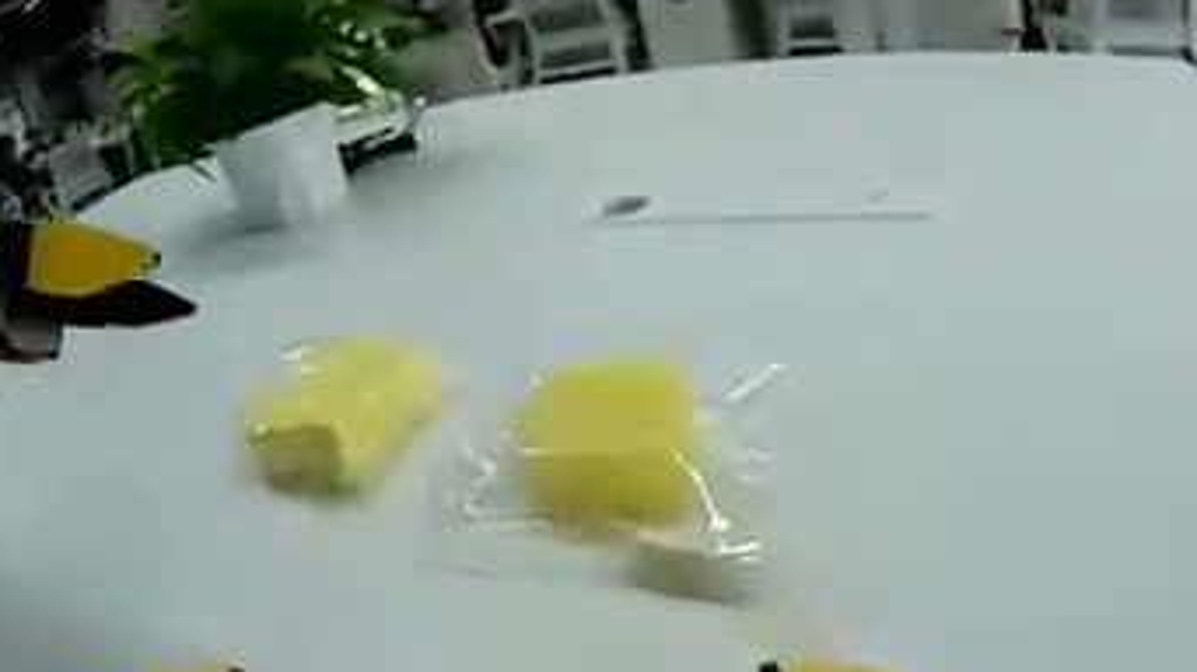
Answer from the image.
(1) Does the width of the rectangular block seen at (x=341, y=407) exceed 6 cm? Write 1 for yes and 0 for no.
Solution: 1
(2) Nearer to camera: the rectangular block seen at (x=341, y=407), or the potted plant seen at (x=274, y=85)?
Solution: The rectangular block.
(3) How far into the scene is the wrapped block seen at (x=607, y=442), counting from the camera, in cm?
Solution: 29.2 cm.
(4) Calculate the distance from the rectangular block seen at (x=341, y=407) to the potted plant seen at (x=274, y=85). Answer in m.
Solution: 0.543 m.
